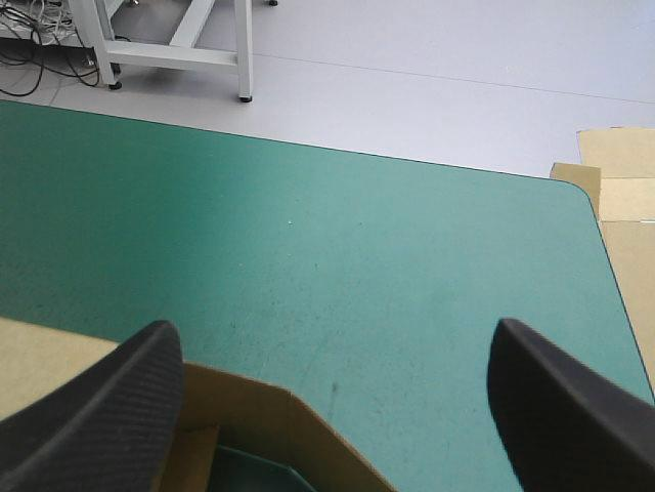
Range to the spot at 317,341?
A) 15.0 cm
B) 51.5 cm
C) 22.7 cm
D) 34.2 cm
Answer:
B) 51.5 cm
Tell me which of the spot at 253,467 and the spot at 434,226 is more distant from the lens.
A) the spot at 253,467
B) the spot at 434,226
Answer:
B) the spot at 434,226
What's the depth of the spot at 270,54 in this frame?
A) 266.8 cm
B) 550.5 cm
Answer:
A) 266.8 cm
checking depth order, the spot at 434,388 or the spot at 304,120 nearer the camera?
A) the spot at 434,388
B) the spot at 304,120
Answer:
A) the spot at 434,388
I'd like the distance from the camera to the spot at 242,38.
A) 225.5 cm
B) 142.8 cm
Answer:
A) 225.5 cm
